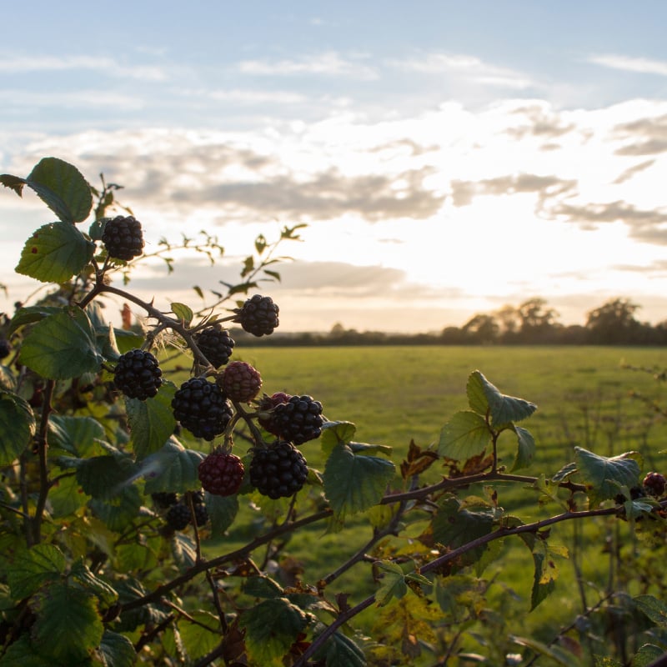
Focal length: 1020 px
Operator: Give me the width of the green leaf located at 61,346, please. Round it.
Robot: 1 inch
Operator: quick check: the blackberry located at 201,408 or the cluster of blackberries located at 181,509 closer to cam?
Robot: the blackberry
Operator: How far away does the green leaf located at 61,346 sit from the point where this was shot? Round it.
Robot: 13 inches
